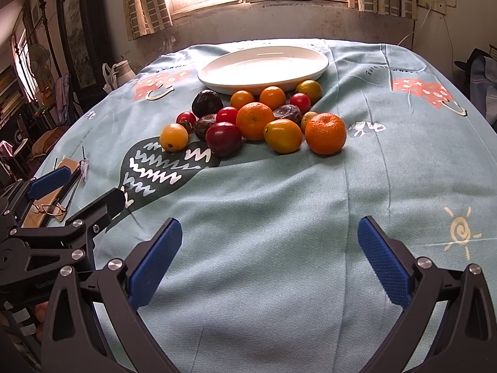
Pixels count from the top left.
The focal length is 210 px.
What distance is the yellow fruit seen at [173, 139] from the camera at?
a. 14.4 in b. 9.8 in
b. 9.8 in
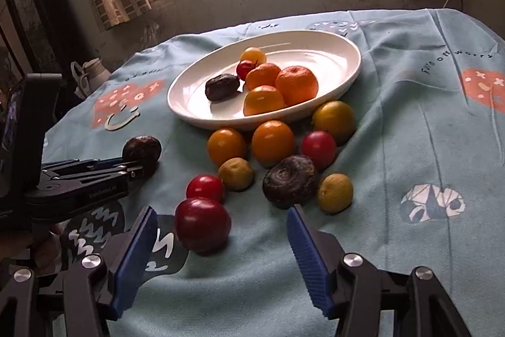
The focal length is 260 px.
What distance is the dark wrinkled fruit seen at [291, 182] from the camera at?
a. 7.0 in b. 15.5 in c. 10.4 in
a. 7.0 in
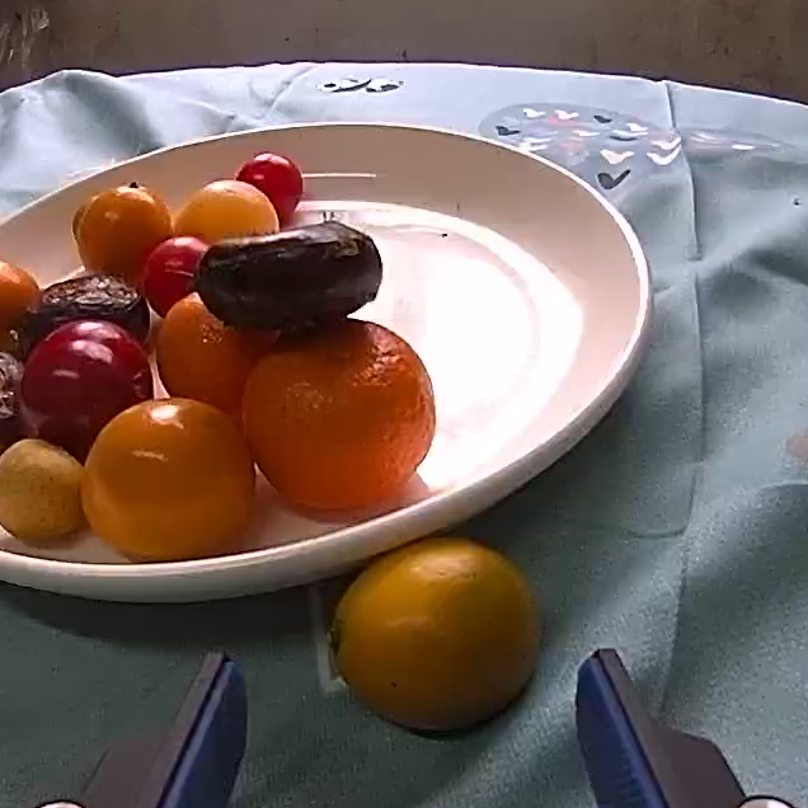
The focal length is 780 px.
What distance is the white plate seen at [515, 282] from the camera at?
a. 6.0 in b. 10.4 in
b. 10.4 in
